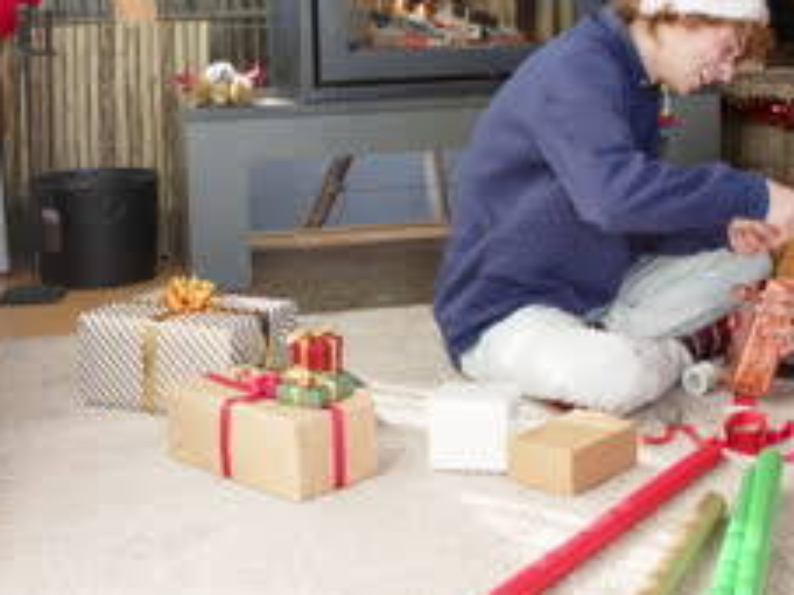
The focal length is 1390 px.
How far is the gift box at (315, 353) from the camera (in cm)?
209.0
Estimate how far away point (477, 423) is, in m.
1.991
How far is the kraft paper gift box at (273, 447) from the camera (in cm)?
195.7
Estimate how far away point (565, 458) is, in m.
1.935
